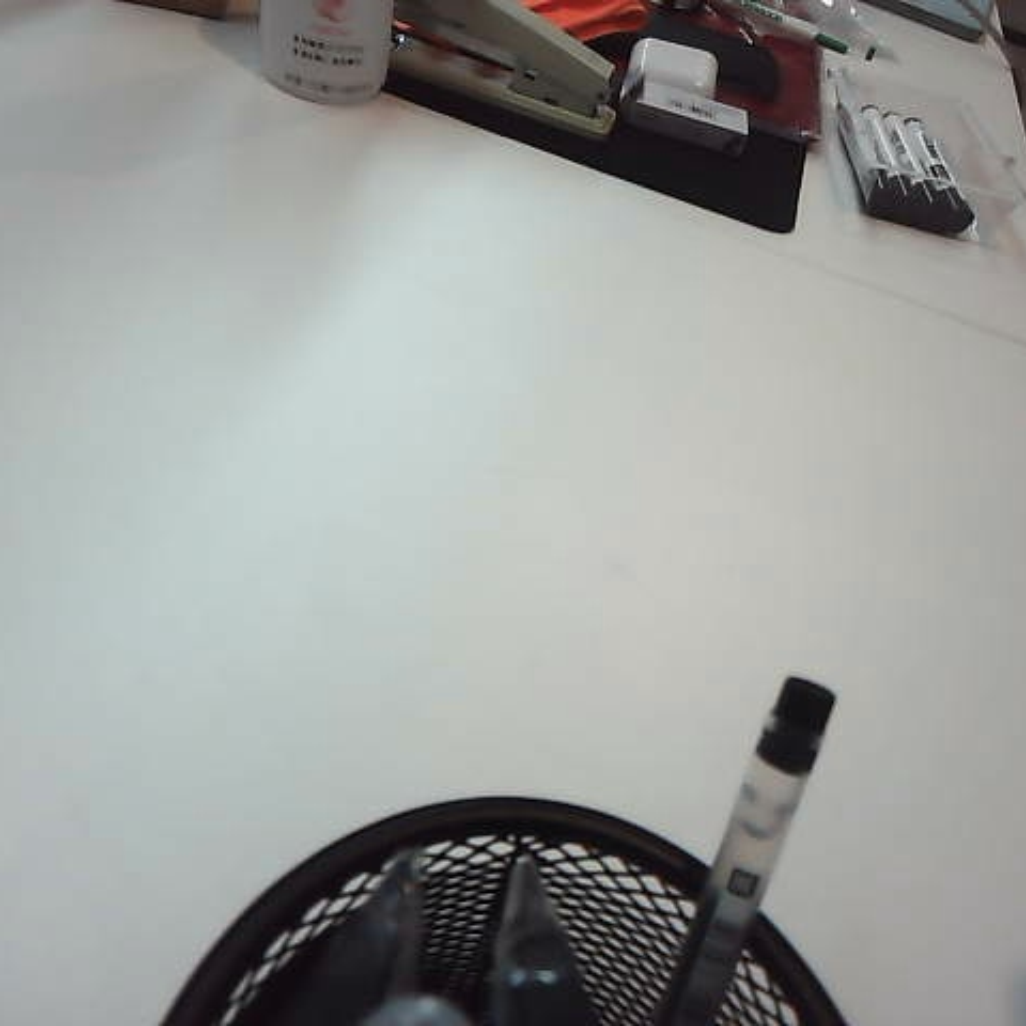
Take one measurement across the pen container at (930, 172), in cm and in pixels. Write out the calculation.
True size ≈ 13.2 cm
Opposite edges: (838, 132), (1025, 194)
Size in pixels = √((1025 - 838)² + (194 - 132)²) = 197 px
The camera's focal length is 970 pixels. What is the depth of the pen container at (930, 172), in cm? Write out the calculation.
Depth = focal length · true size / size in pixels = 970 · 13.2 / 197 = 65.0 cm
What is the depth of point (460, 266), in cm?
42.4
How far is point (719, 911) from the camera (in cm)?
12.5
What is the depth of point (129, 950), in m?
0.201
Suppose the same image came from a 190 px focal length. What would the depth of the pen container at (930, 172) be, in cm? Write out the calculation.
Depth = focal length · true size / size in pixels = 190 · 13.2 / 197 = 12.7 cm
